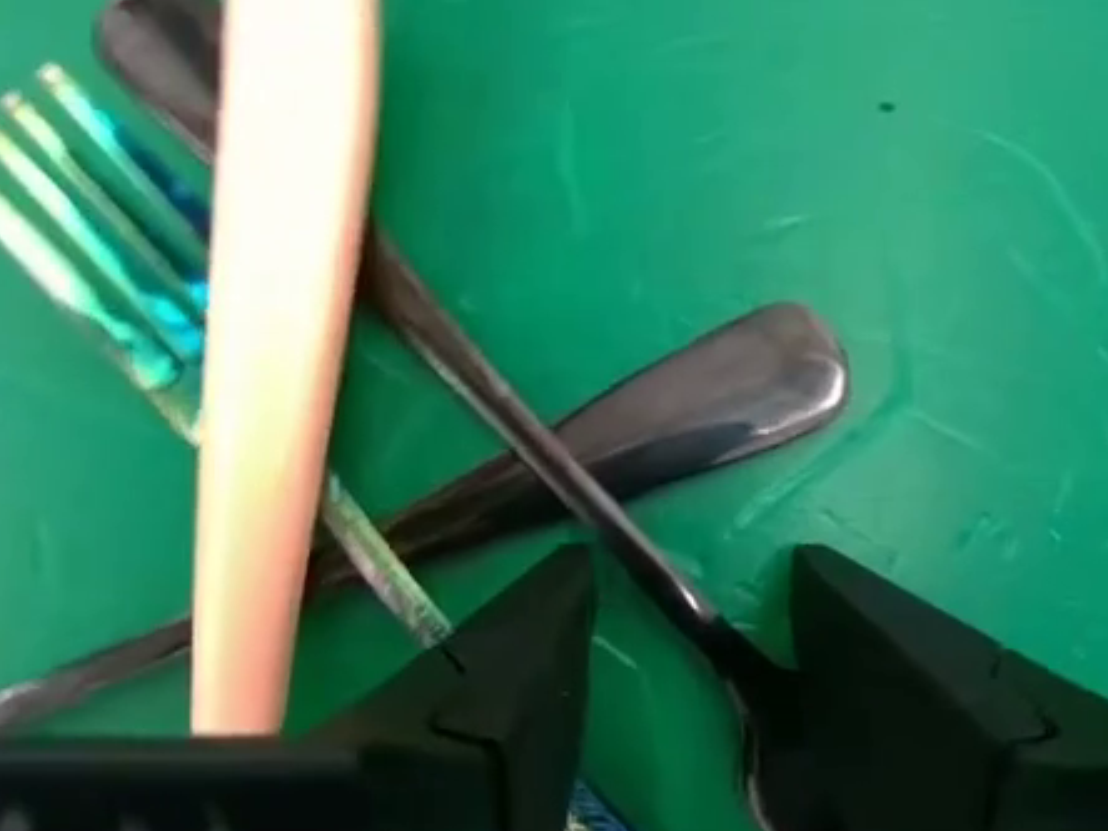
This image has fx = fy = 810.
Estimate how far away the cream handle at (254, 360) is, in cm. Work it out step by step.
Actual span ≈ 1.3 cm
Opposite edges: (206, 358), (343, 366)
Span in pixels = √((343 - 206)² + (366 - 358)²) = 137 px
Depth = focal length × actual span / span in pixels = 810 × 1.3 / 137 = 7.7 cm
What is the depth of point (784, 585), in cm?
9.8
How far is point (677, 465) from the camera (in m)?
0.098
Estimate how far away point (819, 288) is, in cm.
10.2
